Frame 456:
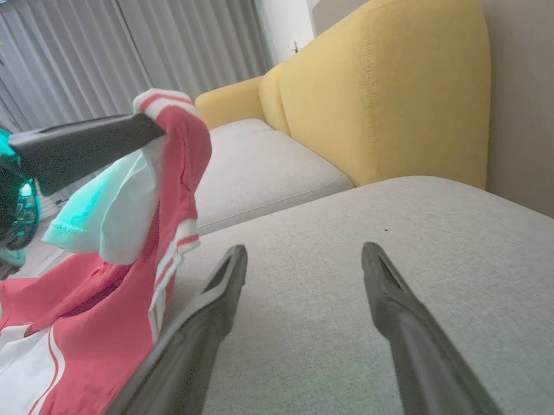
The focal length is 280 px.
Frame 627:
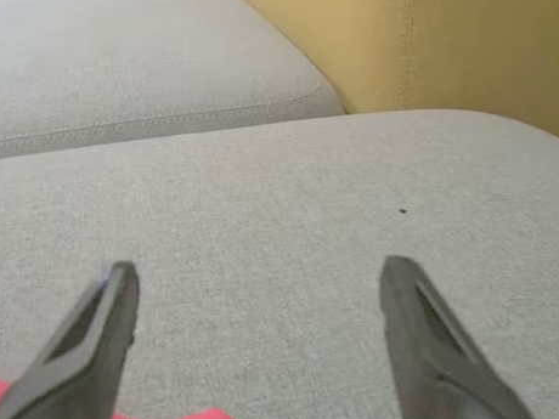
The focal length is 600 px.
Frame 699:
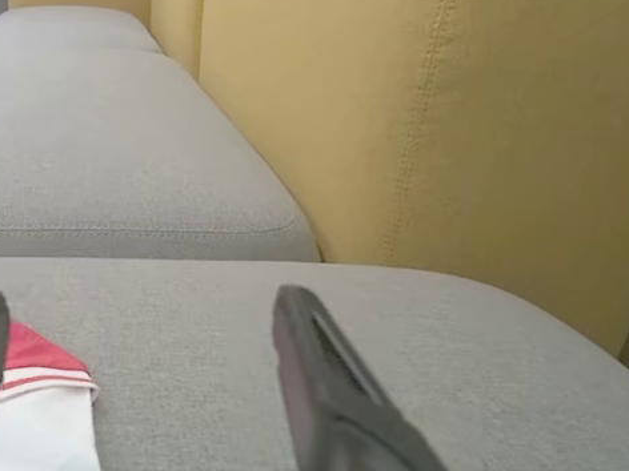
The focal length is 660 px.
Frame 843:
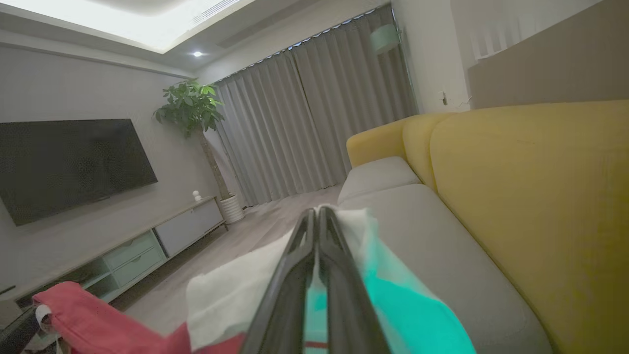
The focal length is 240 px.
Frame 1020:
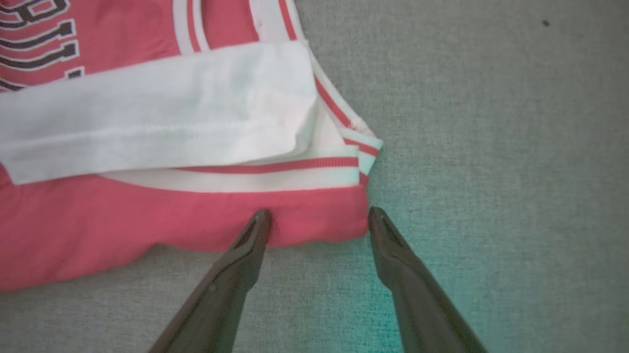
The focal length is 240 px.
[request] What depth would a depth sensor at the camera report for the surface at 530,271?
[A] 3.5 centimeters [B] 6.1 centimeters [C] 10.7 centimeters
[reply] C
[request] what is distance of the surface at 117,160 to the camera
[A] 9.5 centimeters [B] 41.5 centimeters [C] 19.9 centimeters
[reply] A
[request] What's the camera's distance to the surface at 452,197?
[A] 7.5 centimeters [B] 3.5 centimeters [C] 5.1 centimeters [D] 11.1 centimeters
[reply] D
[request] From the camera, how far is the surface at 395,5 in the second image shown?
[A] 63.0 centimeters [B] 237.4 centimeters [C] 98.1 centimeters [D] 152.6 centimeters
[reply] A
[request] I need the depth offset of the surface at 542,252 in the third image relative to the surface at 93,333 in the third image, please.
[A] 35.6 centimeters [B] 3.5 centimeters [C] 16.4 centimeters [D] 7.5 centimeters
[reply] A
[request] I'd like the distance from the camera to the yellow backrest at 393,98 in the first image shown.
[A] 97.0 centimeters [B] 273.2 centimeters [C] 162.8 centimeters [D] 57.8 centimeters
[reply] D
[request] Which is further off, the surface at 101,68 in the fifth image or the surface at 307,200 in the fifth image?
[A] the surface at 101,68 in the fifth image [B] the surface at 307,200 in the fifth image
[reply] A
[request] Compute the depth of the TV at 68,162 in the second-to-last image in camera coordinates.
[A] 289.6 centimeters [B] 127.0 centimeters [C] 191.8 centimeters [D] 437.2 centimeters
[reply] C
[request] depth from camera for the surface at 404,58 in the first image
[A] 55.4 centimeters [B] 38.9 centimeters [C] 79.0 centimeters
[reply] A
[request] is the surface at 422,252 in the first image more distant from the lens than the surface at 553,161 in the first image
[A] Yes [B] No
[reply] B
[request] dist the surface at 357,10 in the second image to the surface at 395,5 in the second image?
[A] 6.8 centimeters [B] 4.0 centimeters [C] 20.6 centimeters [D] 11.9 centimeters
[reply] A
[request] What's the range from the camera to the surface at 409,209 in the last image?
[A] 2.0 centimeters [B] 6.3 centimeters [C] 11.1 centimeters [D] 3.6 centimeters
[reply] C
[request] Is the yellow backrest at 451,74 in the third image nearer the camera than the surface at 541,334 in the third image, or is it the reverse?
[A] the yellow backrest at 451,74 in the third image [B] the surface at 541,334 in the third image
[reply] B
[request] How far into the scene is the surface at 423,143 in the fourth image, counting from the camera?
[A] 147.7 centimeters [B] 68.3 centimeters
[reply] A
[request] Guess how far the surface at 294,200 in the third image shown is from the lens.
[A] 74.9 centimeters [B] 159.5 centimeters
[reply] A
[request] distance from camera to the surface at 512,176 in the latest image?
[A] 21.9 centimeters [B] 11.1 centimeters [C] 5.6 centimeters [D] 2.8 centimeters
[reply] B
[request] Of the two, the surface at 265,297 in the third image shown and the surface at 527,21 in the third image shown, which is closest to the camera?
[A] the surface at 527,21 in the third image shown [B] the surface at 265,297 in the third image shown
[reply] B
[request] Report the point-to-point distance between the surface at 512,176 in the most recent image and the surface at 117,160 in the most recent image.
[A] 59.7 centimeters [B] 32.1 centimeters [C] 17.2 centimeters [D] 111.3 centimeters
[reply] C
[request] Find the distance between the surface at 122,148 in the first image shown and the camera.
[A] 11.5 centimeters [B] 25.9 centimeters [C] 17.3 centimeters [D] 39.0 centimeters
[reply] C
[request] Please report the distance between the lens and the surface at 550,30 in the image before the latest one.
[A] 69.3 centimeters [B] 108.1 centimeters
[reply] A
